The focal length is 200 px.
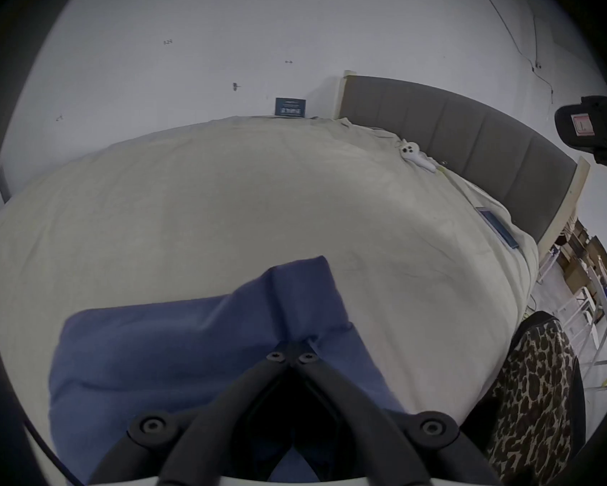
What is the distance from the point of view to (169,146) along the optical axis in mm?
438

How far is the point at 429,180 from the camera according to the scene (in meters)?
0.462

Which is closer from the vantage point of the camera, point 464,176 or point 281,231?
point 281,231

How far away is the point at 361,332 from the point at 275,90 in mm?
1164

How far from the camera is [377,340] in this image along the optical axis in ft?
0.488

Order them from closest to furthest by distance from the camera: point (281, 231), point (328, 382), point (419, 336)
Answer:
point (328, 382)
point (419, 336)
point (281, 231)

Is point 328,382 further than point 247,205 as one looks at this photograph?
No

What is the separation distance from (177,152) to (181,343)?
1.528 ft

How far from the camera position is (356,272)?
0.659ft

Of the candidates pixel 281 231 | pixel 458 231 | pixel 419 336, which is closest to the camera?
pixel 419 336

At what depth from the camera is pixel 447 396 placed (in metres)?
0.112

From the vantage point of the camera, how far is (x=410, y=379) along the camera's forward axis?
0.124m

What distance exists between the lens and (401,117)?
66.2 centimetres

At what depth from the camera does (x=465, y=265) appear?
23.8 cm

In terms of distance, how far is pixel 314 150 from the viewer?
0.458m

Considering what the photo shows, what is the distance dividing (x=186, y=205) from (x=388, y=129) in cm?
84.3

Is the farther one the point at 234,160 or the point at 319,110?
the point at 319,110

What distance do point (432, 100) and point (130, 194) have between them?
2.969 feet

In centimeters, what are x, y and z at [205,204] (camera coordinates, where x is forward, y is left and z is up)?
(25.0, 13.2, 5.4)

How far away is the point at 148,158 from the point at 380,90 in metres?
0.933

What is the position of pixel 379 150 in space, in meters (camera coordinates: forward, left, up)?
(0.552, -0.230, 0.282)

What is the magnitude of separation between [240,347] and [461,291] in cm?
25.4

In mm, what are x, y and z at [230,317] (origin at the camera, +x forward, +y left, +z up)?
(127, 50, -51)
